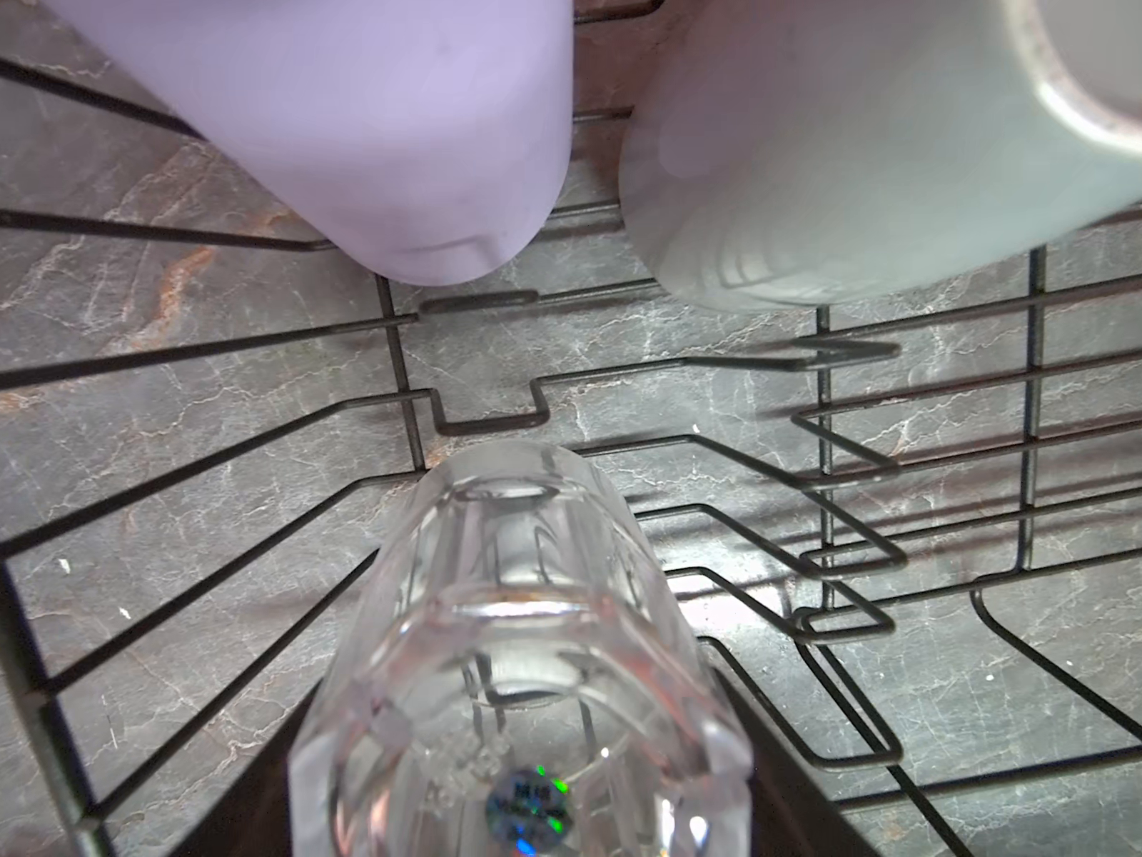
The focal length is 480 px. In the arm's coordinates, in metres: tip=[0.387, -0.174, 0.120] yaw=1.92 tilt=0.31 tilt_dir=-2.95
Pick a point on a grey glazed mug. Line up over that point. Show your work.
Grey glazed mug: at (857, 147)
Where the gripper would land: (504, 510)
Error right in the picture ≈ 0.052 m
Error up in the picture ≈ 0.092 m
Picture right, in the arm's axes = (cos(yaw), sin(yaw)) = (cos(1.92), sin(1.92)) = (-0.342, 0.940)
Picture up, in the arm's axes = (-sin(yaw), cos(yaw)) = (-0.940, -0.342)
Move = error right × picture right + error up × picture up = 0.052 × (-0.342, 0.940) + 0.092 × (-0.940, -0.342) = (-0.104, 0.017) m
New position = tip + move = (0.387, -0.174) + (-0.104, 0.017) = (0.283, -0.157) m
Distance to move = √((-0.104)² + 0.017²) = 0.105 m
Lined up before moving (within 0.02 m)? 0.105 ≥ 0.02, so no
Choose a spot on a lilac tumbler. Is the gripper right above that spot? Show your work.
Lilac tumbler: at (390, 111)
Where the gripper would land: (504, 510)
Error right in the picture ≈ -0.018 m
Error up in the picture ≈ 0.092 m
Picture right, in the arm's axes = (cos(yaw), sin(yaw)) = (cos(1.92), sin(1.92)) = (-0.342, 0.940)
Picture up, in the arm's axes = (-sin(yaw), cos(yaw)) = (-0.940, -0.342)
Move = error right × picture right + error up × picture up = -0.018 × (-0.342, 0.940) + 0.092 × (-0.940, -0.342) = (-0.080, -0.048) m
New position = tip + move = (0.387, -0.174) + (-0.080, -0.048) = (0.307, -0.222) m
Distance to move = √((-0.080)² + (-0.048)²) = 0.093 m
Lined up (within 0.02 m)? 0.093 ≥ 0.02, so no
